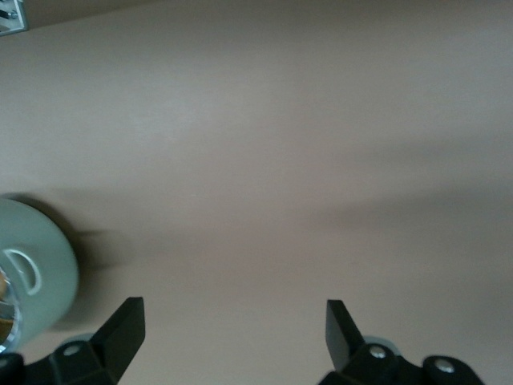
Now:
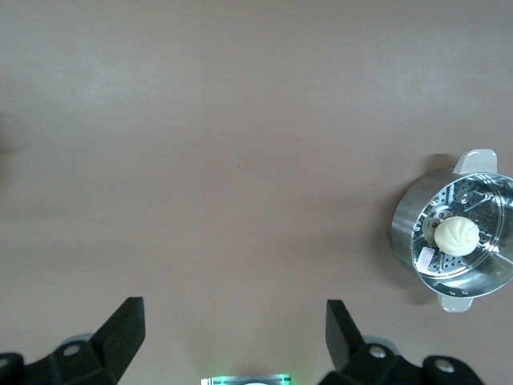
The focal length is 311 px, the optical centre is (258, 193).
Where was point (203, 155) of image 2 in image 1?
[313, 254]
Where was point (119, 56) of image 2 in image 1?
[213, 160]
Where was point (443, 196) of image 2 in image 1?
out of view
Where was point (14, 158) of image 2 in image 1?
[123, 270]
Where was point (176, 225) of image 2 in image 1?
[288, 329]
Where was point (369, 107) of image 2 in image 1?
out of view
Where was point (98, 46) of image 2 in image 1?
[191, 152]
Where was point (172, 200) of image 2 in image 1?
[282, 304]
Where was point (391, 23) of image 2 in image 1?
out of view
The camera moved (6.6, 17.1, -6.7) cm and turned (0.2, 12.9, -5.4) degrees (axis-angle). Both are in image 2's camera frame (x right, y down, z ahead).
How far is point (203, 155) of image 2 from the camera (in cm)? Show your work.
Same point in image 1: (313, 254)
Lens distortion: small
Without the rotation = (313, 254) rotated by (-0.2, -12.9, 5.4) degrees = (237, 256)
Parallax in y = 256 − 155 = 101 px
Pixels from centre = 256 − 193 = 63 px
Depth = (focal length × move down − pixels from centre × move ahead) ÷ parallax = (311 × 17.1 − 63 × (-6.7)) ÷ 101 = (5318.1 − (-422.1)) ÷ 101 = 5740.2 ÷ 101 = 56.8 cm
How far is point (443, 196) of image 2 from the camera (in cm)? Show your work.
Same point in image 1: out of view, so can't triangulate
Estimated depth ≈ 61.2 cm
